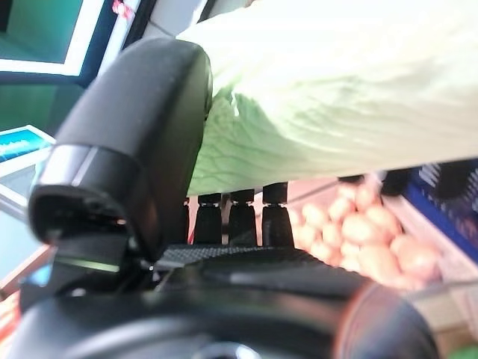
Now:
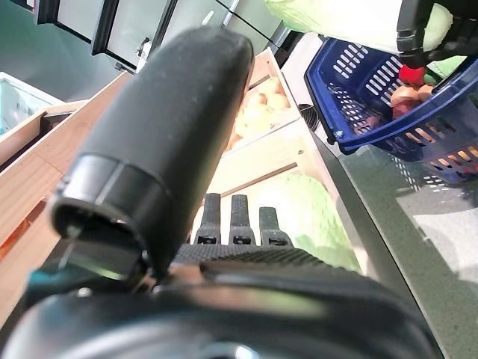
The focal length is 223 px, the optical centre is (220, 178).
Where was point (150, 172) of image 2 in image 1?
moved
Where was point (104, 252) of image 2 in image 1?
on the gripper
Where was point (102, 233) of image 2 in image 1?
on the gripper
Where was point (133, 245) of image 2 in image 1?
on the gripper
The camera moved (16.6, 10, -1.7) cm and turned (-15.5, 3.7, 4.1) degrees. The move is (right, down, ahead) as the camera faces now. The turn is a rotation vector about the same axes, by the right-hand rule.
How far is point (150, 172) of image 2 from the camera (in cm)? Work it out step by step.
Same point in image 1: it moved, so can't triangulate
Estimated depth ≈ 5.0 cm
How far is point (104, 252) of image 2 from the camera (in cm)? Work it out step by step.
Same point in image 1: it moves with the camera, so can't triangulate
Estimated depth ≈ 4.9 cm
